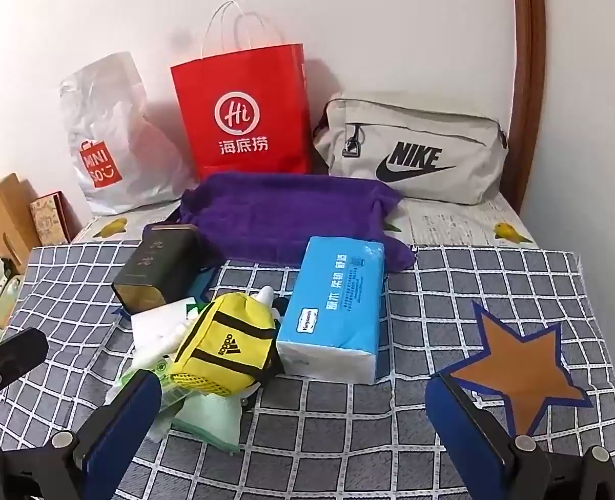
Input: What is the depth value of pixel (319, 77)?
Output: Around 0.597 m.
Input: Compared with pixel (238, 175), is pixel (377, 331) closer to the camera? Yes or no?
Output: Yes.
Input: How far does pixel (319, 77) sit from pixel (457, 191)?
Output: Around 0.362 m.
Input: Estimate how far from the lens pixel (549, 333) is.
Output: Around 0.294 m.
